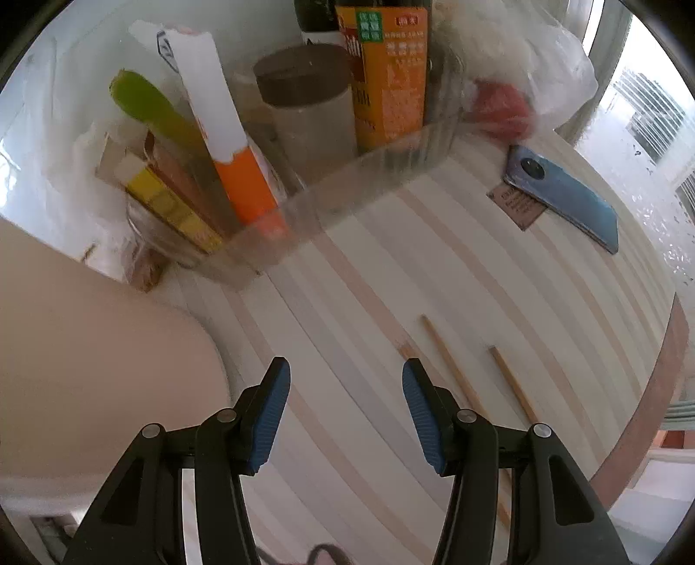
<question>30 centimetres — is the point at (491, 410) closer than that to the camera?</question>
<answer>yes</answer>
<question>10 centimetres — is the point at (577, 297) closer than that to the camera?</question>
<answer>no</answer>
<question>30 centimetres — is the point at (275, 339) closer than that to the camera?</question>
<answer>yes</answer>
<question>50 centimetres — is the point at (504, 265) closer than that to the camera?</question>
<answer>yes</answer>
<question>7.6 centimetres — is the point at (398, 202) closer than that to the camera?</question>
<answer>no</answer>
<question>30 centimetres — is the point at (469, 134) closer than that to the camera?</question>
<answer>yes</answer>
